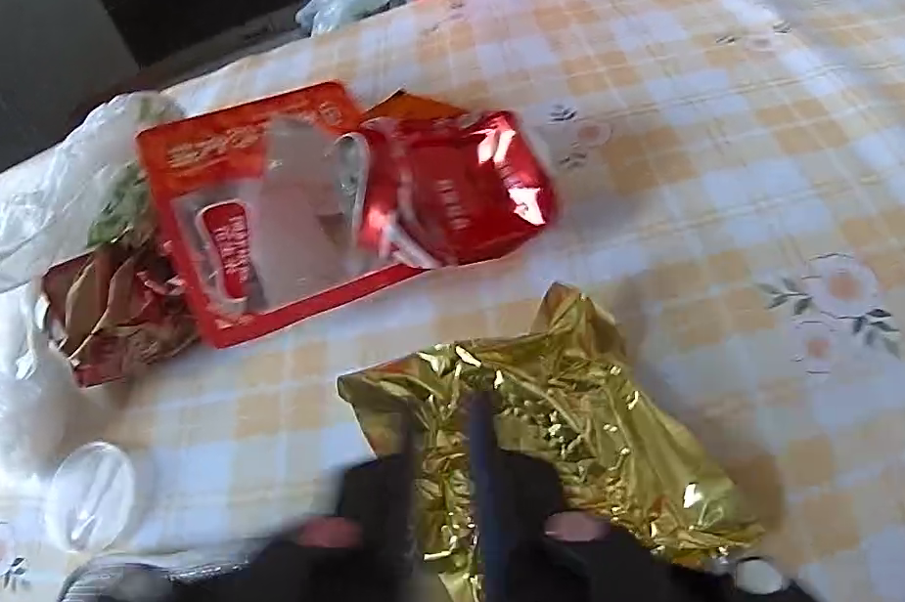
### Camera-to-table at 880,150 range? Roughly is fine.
28 cm

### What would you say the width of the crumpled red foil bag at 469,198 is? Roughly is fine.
9 cm

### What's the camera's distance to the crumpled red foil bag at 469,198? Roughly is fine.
28 cm

